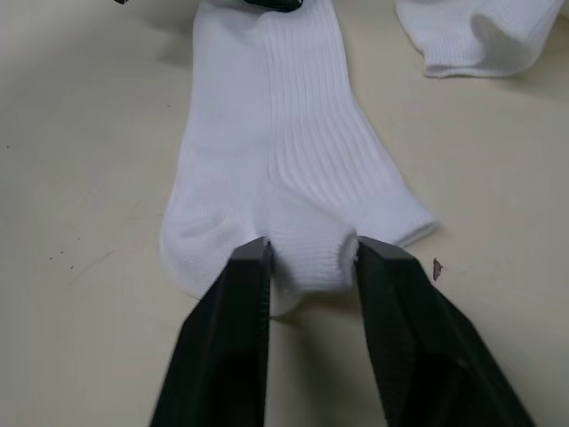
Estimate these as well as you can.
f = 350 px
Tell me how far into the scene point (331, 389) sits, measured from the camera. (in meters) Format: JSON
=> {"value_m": 0.089}
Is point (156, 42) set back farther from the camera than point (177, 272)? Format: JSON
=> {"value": true}
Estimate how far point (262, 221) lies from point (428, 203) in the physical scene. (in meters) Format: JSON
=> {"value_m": 0.056}
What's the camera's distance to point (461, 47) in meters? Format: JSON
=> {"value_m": 0.156}
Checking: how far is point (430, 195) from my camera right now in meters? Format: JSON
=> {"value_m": 0.119}
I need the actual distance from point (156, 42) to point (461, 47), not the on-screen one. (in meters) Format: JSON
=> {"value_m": 0.174}
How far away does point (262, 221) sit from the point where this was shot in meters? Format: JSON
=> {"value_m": 0.117}
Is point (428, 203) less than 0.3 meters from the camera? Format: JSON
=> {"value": true}
